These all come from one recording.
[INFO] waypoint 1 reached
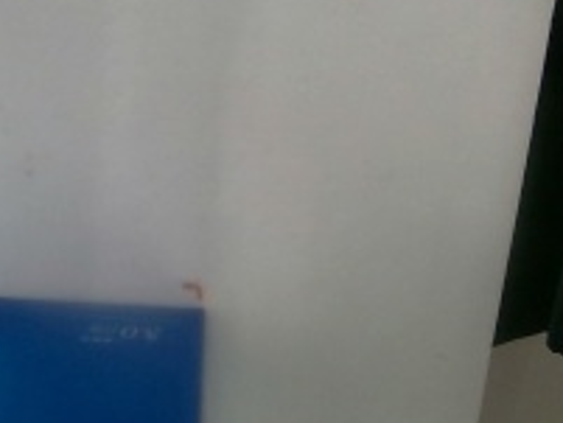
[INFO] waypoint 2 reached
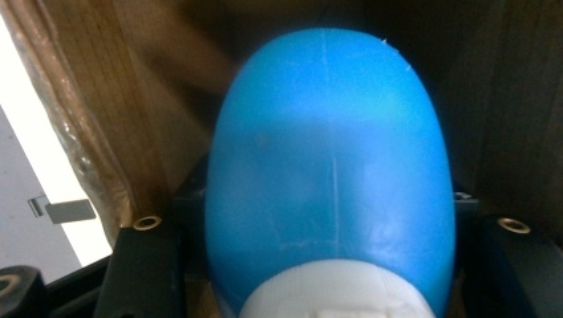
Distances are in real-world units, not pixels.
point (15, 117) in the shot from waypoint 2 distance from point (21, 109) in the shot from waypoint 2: 1.1 cm
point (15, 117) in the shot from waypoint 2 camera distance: 24.8 cm
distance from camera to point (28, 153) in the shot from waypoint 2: 26.1 cm
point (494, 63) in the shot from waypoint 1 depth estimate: 27.3 cm
